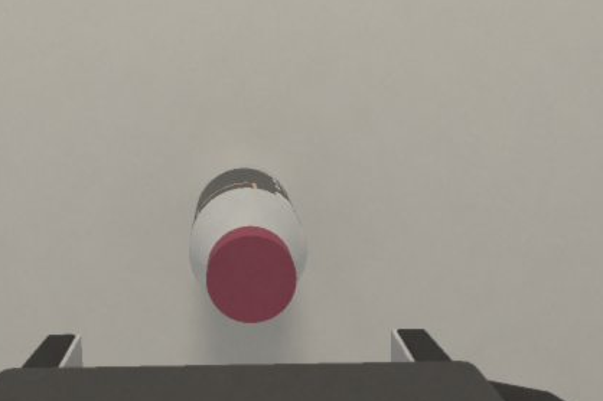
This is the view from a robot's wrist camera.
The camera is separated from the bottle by 8.4 in.
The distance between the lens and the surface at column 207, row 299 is 13.0 in.
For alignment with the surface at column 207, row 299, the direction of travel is left.
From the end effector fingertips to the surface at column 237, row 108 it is 6.5 in.
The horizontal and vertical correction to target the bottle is 0.2 in to the right and 0.6 in up.
